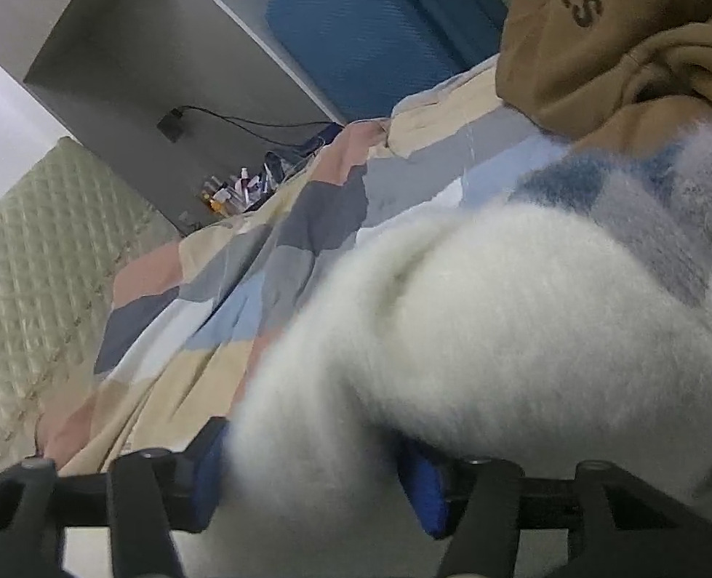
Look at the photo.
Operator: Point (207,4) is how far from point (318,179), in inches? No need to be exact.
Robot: 37 in
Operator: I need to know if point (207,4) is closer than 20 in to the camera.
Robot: no
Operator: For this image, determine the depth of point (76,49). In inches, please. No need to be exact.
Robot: 59 in
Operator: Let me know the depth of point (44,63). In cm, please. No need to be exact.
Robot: 135 cm
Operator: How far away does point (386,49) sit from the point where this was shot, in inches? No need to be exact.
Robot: 59 in
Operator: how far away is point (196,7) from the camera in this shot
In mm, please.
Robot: 1468 mm
